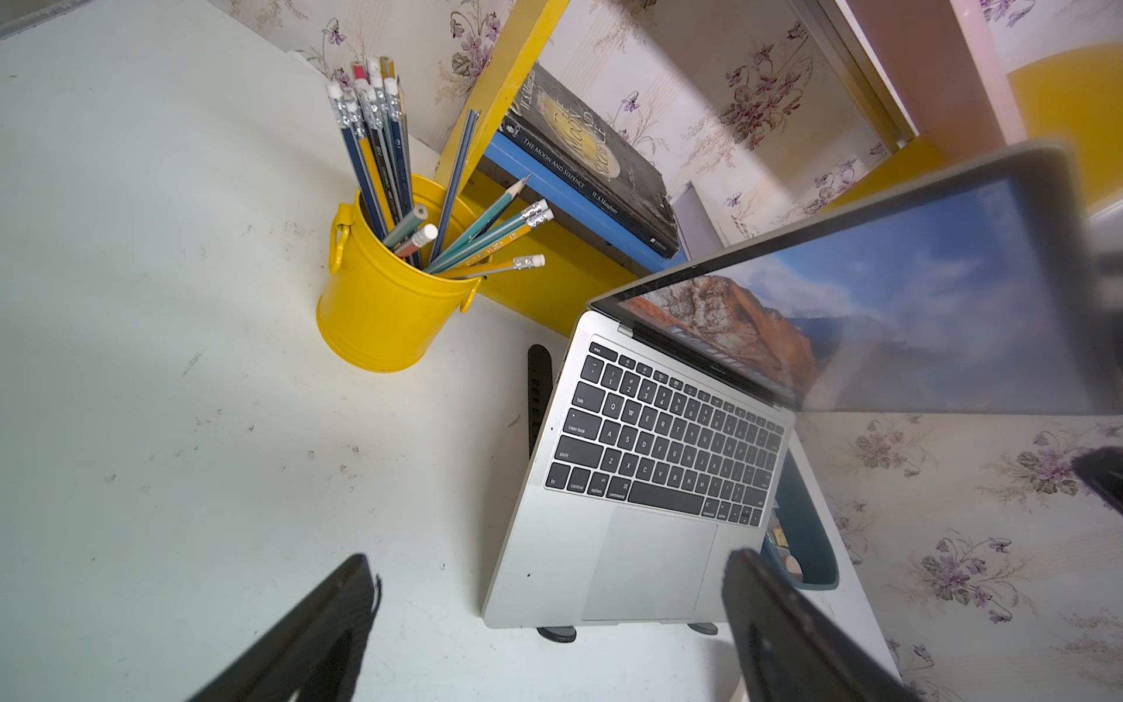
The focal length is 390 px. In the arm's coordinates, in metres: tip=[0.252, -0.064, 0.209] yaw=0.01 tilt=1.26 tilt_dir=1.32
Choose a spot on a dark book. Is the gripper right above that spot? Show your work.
Dark book: at (551, 125)
Going straight down, the gripper lands at: (328, 642)
Error right in the picture ≈ 0.030 m
Error up in the picture ≈ 0.363 m
Picture right, in the arm's axes = (cos(yaw), sin(yaw)) = (cos(0.01), sin(0.01)) = (1.000, 0.010)
Picture up, in the arm's axes = (-sin(yaw), cos(yaw)) = (-0.010, 1.000)
Move = error right · picture right + error up · picture up = 0.030 · (1.000, 0.010) + 0.363 · (-0.010, 1.000) = (0.026, 0.363) m
Target = tip + move = (0.252, -0.064) + (0.026, 0.363) = (0.278, 0.299) m
Distance to move = √(0.026² + 0.363²) = 0.364 m
Lined up (within 0.02 m)? 0.364 ≥ 0.02, so no
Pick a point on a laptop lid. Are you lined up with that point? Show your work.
Laptop lid: at (922, 300)
Going straight down, the gripper lands at: (328, 642)
Error right in the picture ≈ 0.133 m
Error up in the picture ≈ 0.101 m
Picture right, in the arm's axes = (cos(yaw), sin(yaw)) = (cos(0.01), sin(0.01)) = (1.000, 0.010)
Picture up, in the arm's axes = (-sin(yaw), cos(yaw)) = (-0.010, 1.000)
Move = error right · picture right + error up · picture up = 0.133 · (1.000, 0.010) + 0.101 · (-0.010, 1.000) = (0.132, 0.102) m
Target = tip + move = (0.252, -0.064) + (0.132, 0.102) = (0.384, 0.038) m
Distance to move = √(0.132² + 0.102²) = 0.167 m
Lined up (within 0.02 m)? 0.167 ≥ 0.02, so no
